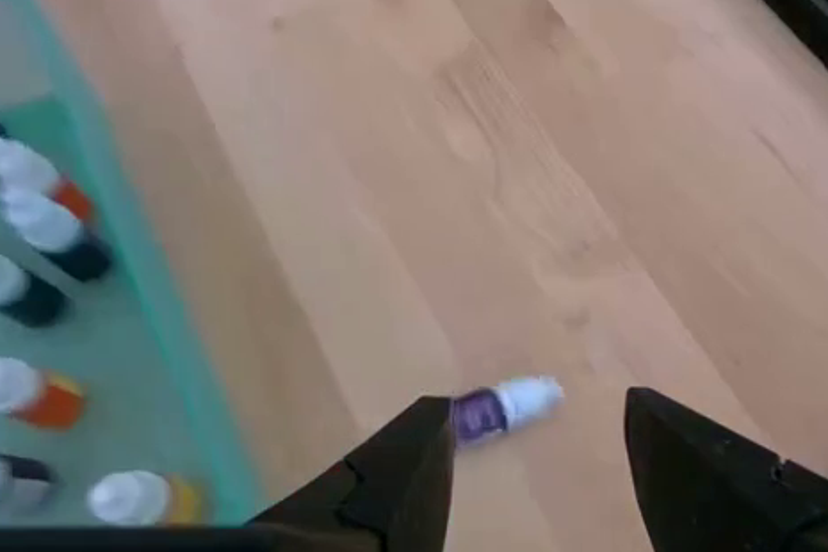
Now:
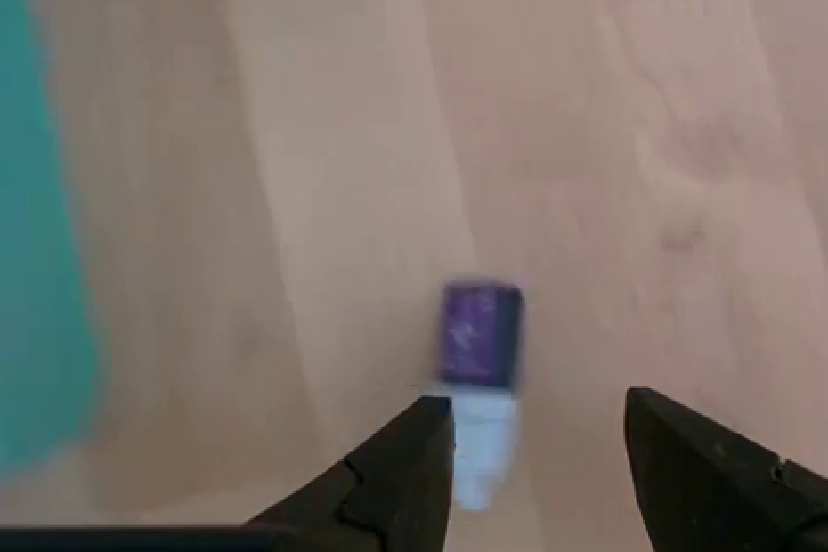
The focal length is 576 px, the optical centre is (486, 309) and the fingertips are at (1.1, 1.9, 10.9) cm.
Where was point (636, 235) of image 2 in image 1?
[547, 321]
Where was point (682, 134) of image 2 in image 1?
[557, 255]
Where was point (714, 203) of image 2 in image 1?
[591, 292]
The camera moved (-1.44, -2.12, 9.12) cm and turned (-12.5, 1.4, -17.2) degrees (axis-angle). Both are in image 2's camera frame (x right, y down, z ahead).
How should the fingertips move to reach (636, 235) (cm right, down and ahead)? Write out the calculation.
In image 1: (547, 321)
Lens distortion: small
Without the rotation = (547, 321) rotated by (12.5, -1.4, 17.2) degrees = (546, 212)
Shift in x = 546 - 636 = -90 px
Pixels from centre = 546 - 486 = 60 px
Depth = (focal length × move right - pixels from centre × move ahead) / shift = (576 × (-1.44) - 60 × 9.12) / (-90) = (-829.44 - 547.2) / (-90) = -1376.64 / (-90) = 15.3 cm
Right of the camera = (x - centre x) × depth / focal length = (636 - 486) × 15.3 / 576 = 4.0 cm
Down from the camera = (y - centre y) × depth / focal length = (235 - 309) × 15.3 / 576 = -2.0 cm
From the fingertips = (right, down, depth) - fingertips = (4.0, -2.0, 15.3) - (1.1, 1.9, 10.9) = (2.9, -3.9, 4.4) cm
Is that point where the fingertips would close? no
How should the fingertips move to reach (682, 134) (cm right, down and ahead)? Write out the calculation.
In image 1: (557, 255)
Lens distortion: small
Without the rotation = (557, 255) rotated by (12.5, -1.4, 17.2) degrees = (578, 149)
Shift in x = 578 - 682 = -104 px
Pixels from centre = 578 - 486 = 92 px
Depth = (focal length × move right - pixels from centre × move ahead) / shift = (576 × (-1.44) - 92 × 9.12) / (-104) = (-829.44 - 839.04) / (-104) = -1668.48 / (-104) = 16.0 cm
Right of the camera = (x - centre x) × depth / focal length = (682 - 486) × 16.0 / 576 = 5.4 cm
Down from the camera = (y - centre y) × depth / focal length = (134 - 309) × 16.0 / 576 = -4.9 cm
From the fingertips = (right, down, depth) - fingertips = (5.4, -4.9, 16.0) - (1.1, 1.9, 10.9) = (4.3, -6.8, 5.1) cm
Is that point where the fingertips would close? no
